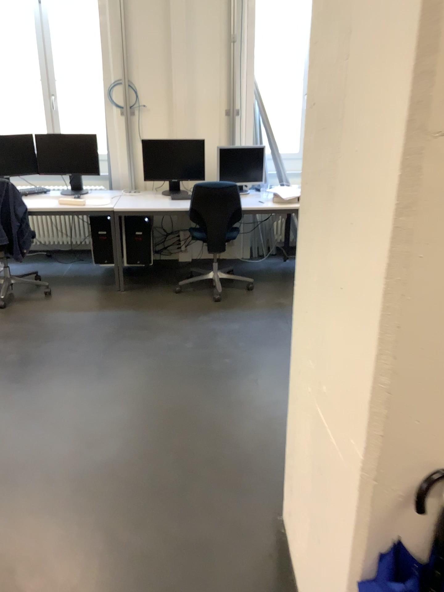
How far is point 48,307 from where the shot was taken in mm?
3906

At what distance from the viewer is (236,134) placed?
15.4 ft

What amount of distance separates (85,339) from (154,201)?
1.46m

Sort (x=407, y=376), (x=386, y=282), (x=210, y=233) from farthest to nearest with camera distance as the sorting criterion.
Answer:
1. (x=210, y=233)
2. (x=407, y=376)
3. (x=386, y=282)

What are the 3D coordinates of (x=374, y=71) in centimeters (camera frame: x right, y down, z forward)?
(28, -39, 90)

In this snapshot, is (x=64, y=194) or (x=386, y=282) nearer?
(x=386, y=282)

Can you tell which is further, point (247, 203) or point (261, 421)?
point (247, 203)

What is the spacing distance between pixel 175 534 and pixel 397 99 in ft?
5.58

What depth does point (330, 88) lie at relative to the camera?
113 centimetres

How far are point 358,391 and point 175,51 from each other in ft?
13.8

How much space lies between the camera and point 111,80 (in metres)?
4.40

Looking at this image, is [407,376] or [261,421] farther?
[261,421]

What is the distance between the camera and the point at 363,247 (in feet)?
3.15

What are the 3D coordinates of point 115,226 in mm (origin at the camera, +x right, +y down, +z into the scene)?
(-918, -548, 4328)

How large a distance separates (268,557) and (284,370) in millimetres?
1351

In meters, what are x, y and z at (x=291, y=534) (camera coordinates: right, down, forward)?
(0.21, 0.75, 1.51)

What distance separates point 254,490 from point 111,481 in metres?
0.62

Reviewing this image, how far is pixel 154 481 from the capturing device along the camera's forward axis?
214 centimetres

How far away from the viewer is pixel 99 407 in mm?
2645

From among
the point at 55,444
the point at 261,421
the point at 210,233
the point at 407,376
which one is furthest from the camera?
the point at 210,233

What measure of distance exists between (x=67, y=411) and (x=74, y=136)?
282cm

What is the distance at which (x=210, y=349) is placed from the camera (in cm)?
328

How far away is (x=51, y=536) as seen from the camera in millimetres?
1865
